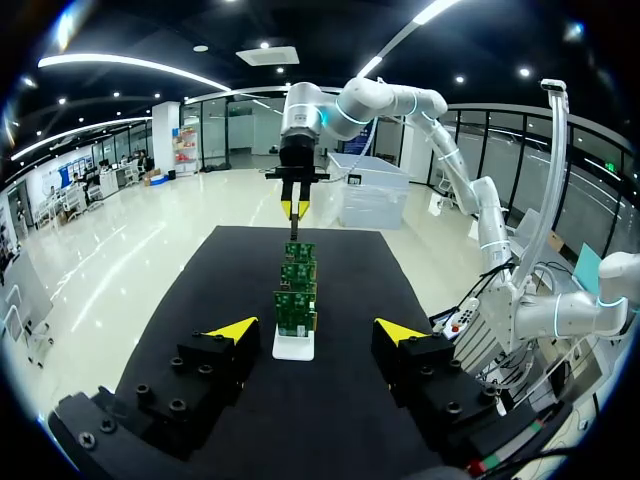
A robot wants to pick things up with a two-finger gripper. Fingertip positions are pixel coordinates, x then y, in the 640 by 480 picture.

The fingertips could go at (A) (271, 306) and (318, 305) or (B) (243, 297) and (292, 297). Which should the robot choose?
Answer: A

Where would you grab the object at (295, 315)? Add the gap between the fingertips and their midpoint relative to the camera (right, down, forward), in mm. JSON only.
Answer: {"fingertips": [[267, 307], [322, 305]], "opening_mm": 89, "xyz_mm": [-44, 102, 327]}

